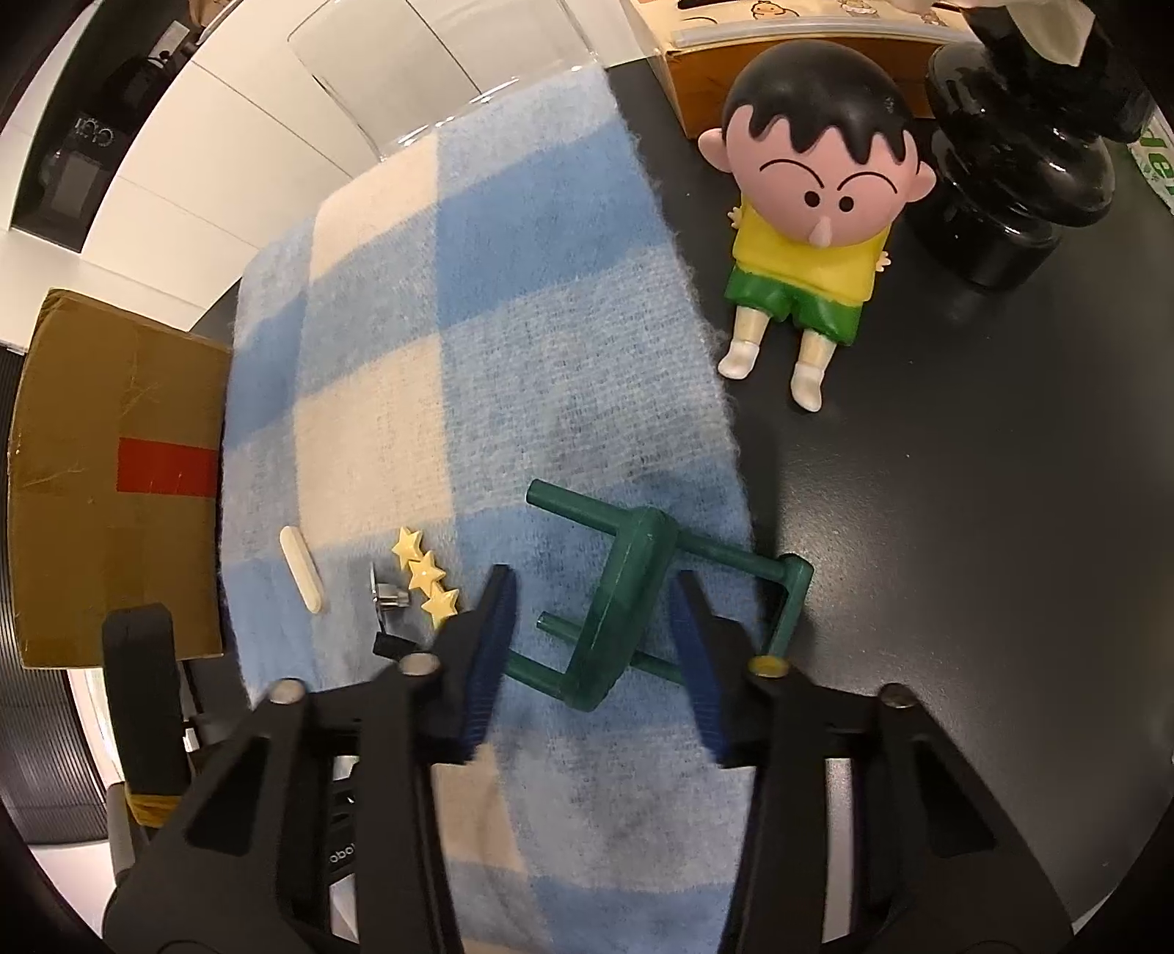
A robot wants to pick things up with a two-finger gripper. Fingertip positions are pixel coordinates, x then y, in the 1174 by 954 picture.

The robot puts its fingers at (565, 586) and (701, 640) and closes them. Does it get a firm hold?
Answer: Yes

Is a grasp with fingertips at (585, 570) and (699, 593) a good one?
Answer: Yes

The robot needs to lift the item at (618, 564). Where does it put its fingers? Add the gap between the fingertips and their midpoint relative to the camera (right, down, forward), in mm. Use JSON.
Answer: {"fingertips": [[583, 585], [690, 613]], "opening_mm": 37, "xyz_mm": [15, 44, 144]}

